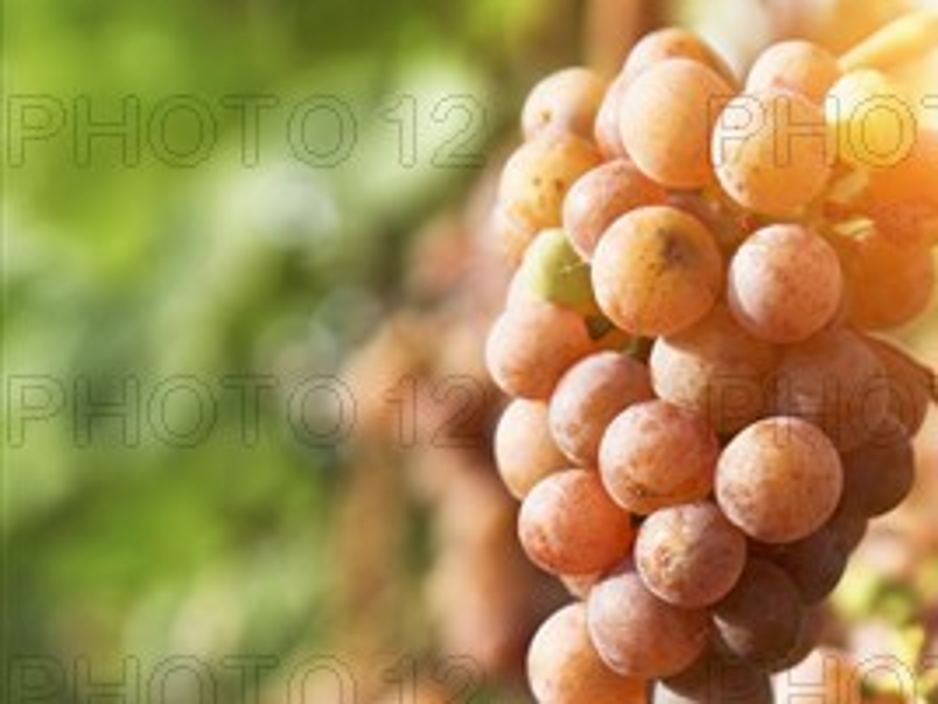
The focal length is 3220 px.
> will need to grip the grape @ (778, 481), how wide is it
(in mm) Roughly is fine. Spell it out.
Fourteen millimetres
